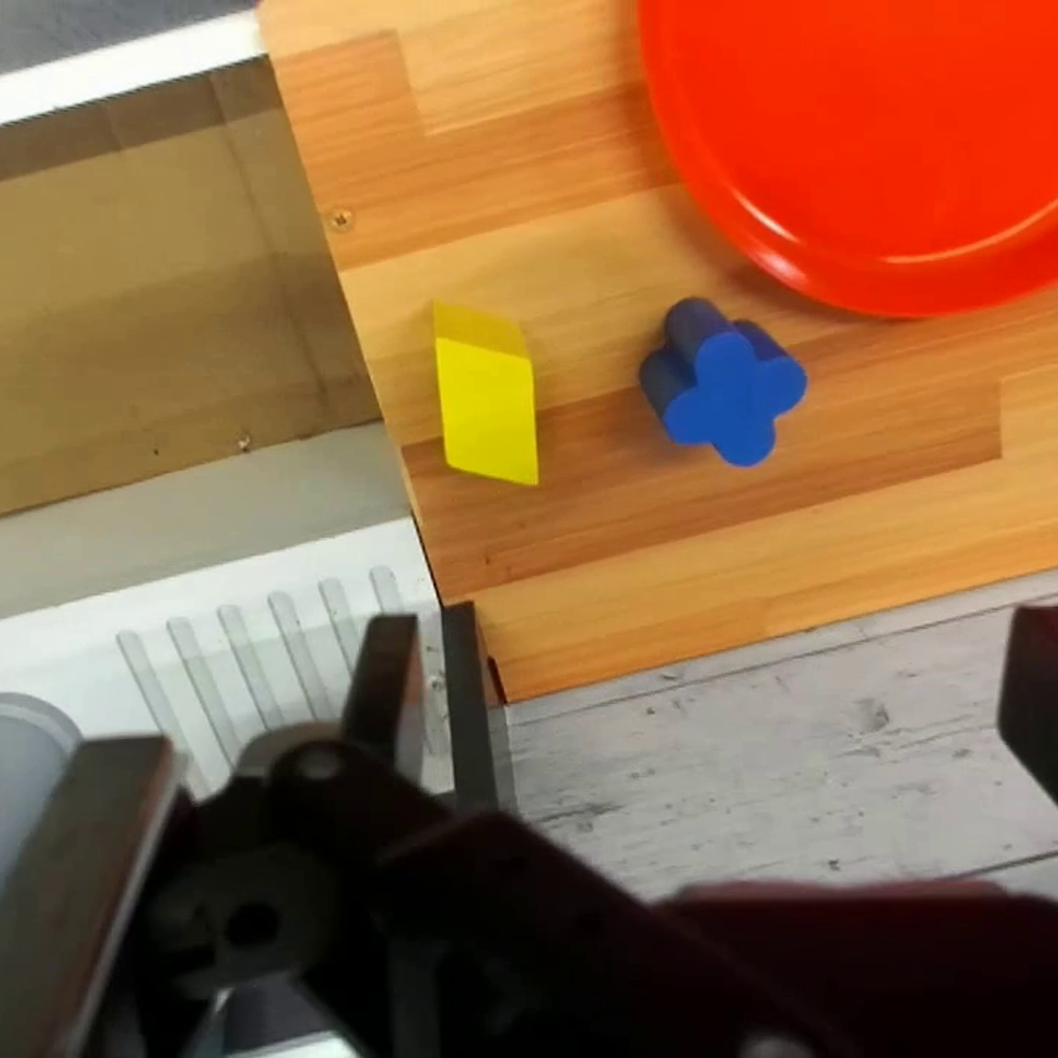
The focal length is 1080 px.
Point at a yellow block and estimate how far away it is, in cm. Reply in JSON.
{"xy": [490, 404], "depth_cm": 30.3}
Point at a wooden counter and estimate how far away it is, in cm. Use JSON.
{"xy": [888, 428], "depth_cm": 36.4}
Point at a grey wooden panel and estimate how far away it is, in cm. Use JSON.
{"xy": [800, 766], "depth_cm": 34.2}
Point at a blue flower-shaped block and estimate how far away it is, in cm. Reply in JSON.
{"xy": [725, 385], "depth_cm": 30.8}
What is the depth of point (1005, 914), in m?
0.096
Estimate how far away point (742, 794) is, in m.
0.337
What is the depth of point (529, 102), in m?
0.307
